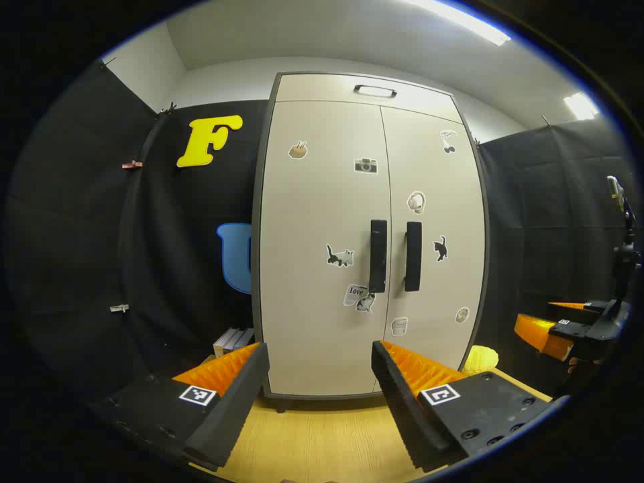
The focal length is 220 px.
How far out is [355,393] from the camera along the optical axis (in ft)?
1.319

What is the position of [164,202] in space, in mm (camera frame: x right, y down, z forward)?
(-674, -190, 724)

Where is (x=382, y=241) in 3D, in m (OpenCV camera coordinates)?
(0.108, 0.001, 0.370)

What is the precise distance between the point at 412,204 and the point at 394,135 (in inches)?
7.65

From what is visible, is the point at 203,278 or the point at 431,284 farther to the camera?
the point at 203,278

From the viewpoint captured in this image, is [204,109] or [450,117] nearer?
[450,117]

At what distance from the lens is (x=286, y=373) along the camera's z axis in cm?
39.9

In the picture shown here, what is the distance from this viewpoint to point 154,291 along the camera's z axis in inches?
27.60

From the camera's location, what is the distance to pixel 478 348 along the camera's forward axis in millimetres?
487

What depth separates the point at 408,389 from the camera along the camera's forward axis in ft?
0.246

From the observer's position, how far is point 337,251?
15.91 inches

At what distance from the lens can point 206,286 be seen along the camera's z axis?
78.0 cm

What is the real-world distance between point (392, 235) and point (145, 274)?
956mm

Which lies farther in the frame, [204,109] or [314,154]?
[204,109]

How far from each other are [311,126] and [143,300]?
39.01 inches

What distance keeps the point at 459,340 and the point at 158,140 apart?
1.458m

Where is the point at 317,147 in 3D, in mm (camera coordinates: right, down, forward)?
(-9, -223, 412)

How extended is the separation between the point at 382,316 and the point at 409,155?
1.319 ft

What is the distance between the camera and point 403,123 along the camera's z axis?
42.5 cm

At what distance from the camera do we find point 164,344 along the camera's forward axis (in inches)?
27.62

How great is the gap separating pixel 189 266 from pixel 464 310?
0.957 meters
